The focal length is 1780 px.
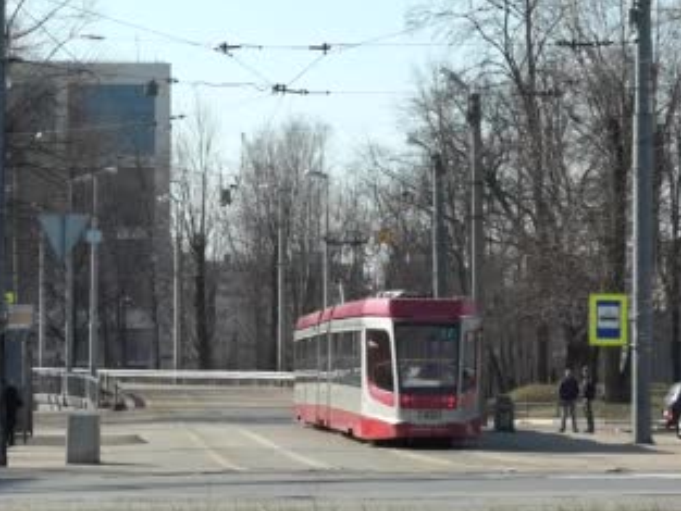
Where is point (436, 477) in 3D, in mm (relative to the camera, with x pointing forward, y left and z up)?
(24860, -1338, -3099)

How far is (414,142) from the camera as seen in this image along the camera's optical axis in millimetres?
69702

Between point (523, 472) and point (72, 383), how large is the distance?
36.8 metres

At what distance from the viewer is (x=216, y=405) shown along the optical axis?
213ft

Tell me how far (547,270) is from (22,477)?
32467 millimetres

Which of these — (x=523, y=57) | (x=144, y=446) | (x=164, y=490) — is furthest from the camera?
(x=523, y=57)

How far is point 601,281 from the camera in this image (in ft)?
180

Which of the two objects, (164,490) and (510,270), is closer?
(164,490)

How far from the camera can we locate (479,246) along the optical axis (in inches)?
1784

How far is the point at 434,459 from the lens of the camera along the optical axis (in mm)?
30519

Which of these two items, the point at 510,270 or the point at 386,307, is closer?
the point at 386,307

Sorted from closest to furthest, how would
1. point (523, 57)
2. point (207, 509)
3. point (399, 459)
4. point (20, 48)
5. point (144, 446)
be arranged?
point (207, 509) < point (399, 459) < point (144, 446) < point (20, 48) < point (523, 57)

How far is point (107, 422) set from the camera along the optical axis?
5021cm

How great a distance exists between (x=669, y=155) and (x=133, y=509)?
40.1m

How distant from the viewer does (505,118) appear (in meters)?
59.5

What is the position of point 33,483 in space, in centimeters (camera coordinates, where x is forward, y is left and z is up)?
(2399, 411, -306)

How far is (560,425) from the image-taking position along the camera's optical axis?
46.6 m

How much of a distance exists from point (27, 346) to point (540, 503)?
72.0ft

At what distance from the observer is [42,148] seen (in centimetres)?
4764

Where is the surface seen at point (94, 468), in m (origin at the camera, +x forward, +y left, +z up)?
(28.27, 3.89, -3.37)

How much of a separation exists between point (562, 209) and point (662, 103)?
194 inches

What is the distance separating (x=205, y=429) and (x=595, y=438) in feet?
34.5

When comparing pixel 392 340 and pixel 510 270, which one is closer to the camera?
pixel 392 340
